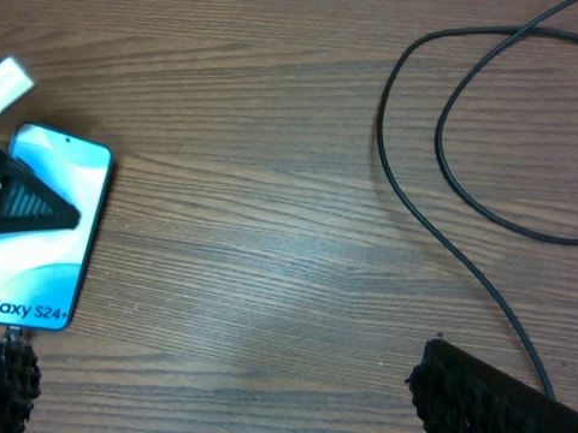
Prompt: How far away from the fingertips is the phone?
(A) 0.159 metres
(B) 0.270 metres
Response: (B) 0.270 metres

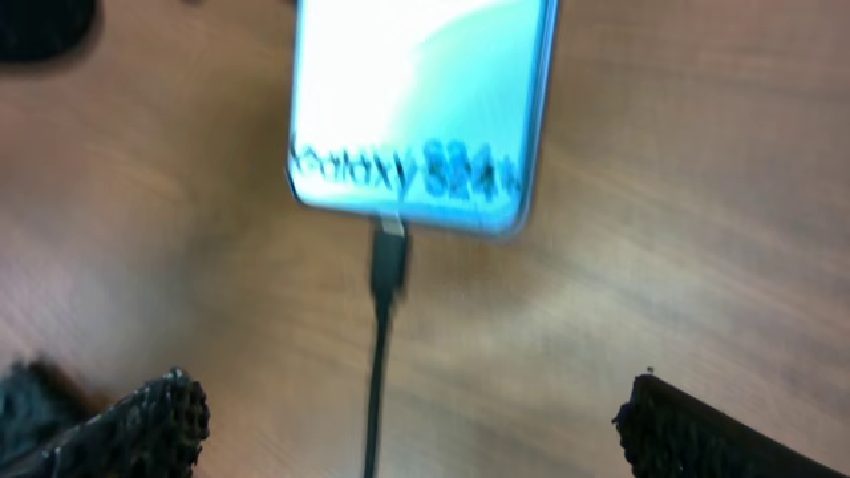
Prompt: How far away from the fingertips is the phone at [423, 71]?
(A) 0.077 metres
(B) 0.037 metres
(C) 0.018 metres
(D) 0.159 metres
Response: (A) 0.077 metres

